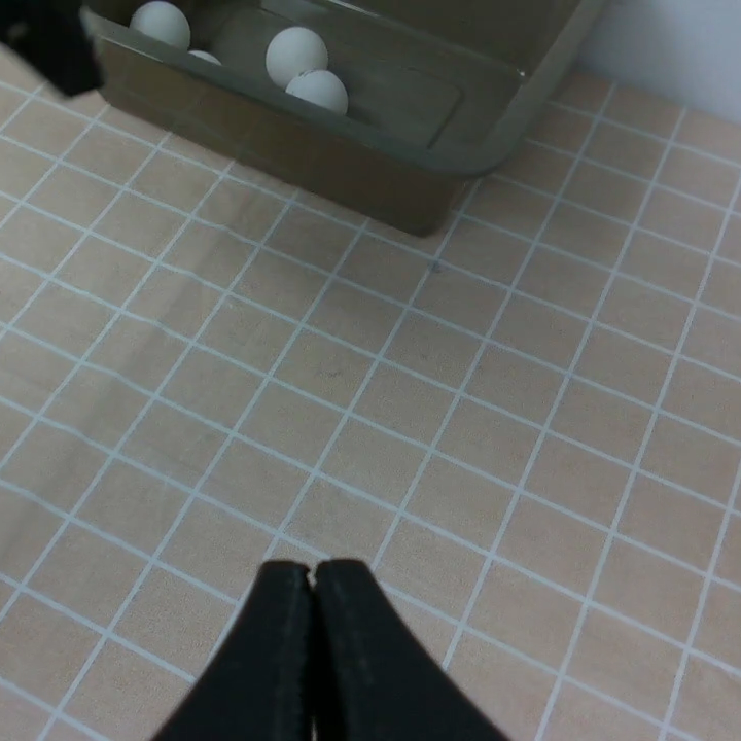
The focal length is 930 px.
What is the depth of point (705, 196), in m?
0.581
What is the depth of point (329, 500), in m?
0.470
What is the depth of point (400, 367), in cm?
51.3
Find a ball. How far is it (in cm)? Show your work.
Location: (295, 53)
Edges: (267, 67), (321, 41)
Size in pixels = √((321 − 267)² + (67 − 41)²) = 60 px
Physical size ≈ 3.8 cm
Distance from the camera = focal length × physical size ÷ size in pixels = 930 × 3.8 ÷ 60 = 58.9 cm
